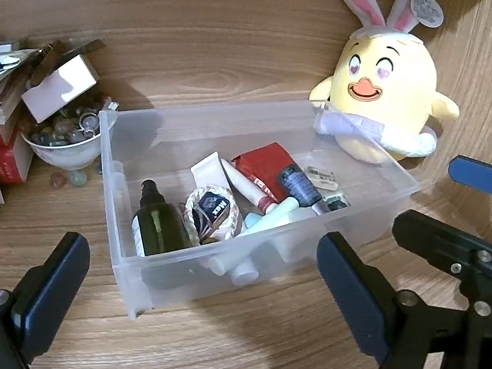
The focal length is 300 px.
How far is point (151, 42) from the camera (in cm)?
32.7
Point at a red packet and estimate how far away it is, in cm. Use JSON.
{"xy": [265, 162], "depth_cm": 30.2}
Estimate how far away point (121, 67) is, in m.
0.33
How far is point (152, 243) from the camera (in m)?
0.20
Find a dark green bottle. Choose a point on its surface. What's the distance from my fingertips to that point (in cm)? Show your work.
Where the fingertips would meet: pixel (202, 231), depth ≈ 13.1 cm
Dark green bottle: pixel (158, 223), depth ≈ 20.8 cm
Forward = object depth - fingertip depth = 20.8 - 13.1 = 7.7 cm
Right of the fingertips ≈ -3.2 cm
Down from the fingertips ≈ 1.5 cm
Straight-line distance = √(forward² + right² + down²) = √(7.7² + (-3.2)² + 1.5²) = 8.5 cm
